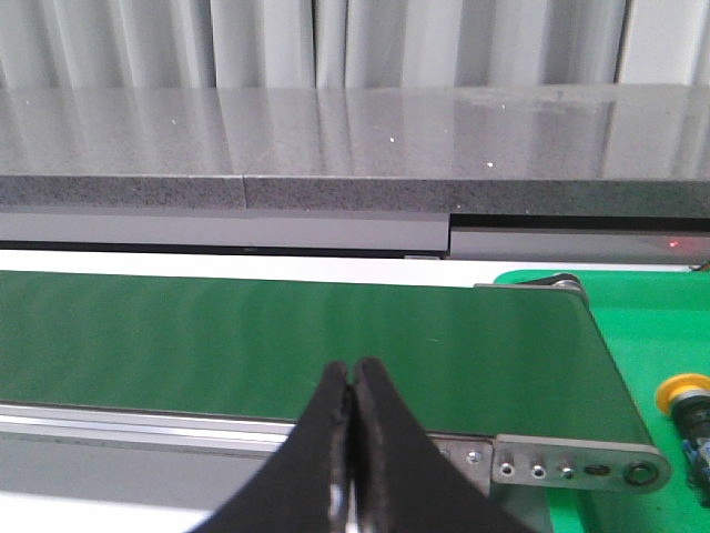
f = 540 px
Query: Range to pixel [17, 500]?
Result: 33 cm
Query: Quick one: depth of pixel [113, 344]?
Result: 36 cm
Query: Let me know whether pixel [377, 482] is farther from the camera than 5 cm. Answer yes or no.
Result: yes
Query: Which sits further from the lens, pixel [195, 358] or pixel [142, 80]?
Result: pixel [142, 80]
Query: What's the straight distance from pixel [142, 80] over to pixel [195, 358]?
Result: 101 cm
Query: Can you tell how far pixel [521, 333] is from the camera?
Result: 36 cm
